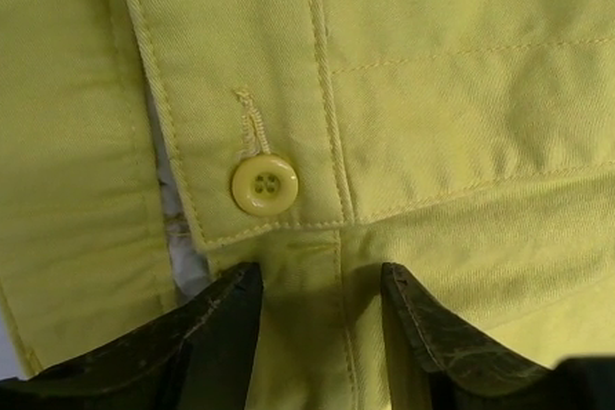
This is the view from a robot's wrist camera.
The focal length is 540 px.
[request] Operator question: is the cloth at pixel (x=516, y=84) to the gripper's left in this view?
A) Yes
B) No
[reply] B
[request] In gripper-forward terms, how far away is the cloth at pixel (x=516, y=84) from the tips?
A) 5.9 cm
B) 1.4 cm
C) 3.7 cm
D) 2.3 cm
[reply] C
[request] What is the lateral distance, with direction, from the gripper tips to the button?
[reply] Left 1.1 cm
